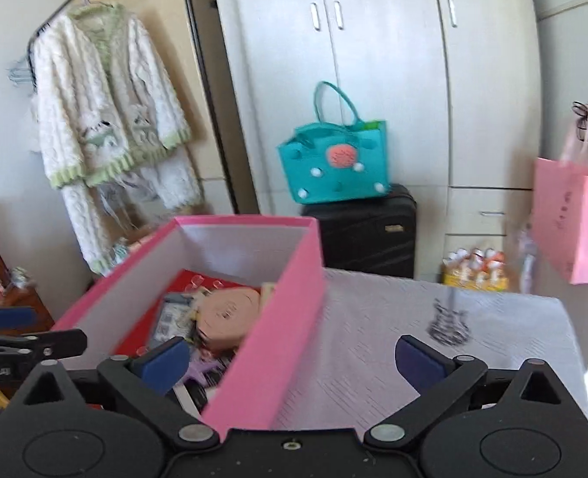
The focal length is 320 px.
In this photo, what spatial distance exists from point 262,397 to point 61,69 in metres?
1.11

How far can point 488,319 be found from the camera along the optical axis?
1.092 feet

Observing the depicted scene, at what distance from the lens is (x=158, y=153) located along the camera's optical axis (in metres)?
1.14

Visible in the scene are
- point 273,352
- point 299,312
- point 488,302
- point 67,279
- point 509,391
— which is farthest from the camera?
point 67,279

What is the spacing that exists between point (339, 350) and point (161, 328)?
209 mm

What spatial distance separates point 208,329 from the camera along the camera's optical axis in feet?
1.09

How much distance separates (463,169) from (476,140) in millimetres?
117

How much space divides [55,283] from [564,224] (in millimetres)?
2094

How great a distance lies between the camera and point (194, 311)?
37.4 centimetres

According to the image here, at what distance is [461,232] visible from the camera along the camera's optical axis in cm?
113.2

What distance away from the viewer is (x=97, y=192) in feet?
3.35

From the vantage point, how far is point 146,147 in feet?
3.54

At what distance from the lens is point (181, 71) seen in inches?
45.49

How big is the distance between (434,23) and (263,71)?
59.7 centimetres

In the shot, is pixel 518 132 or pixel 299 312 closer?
pixel 299 312

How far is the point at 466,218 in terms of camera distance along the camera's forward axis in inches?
43.24

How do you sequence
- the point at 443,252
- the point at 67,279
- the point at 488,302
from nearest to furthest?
the point at 488,302 → the point at 443,252 → the point at 67,279

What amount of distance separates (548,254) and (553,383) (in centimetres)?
91.7

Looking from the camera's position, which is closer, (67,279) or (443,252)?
(443,252)

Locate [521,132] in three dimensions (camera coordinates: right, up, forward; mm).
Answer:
(791, 393, 883)

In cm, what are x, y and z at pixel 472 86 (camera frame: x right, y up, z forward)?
(58.2, 51.3, 86.3)

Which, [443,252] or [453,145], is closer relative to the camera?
[453,145]

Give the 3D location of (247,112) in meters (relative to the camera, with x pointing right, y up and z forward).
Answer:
(-0.162, 0.453, 1.092)
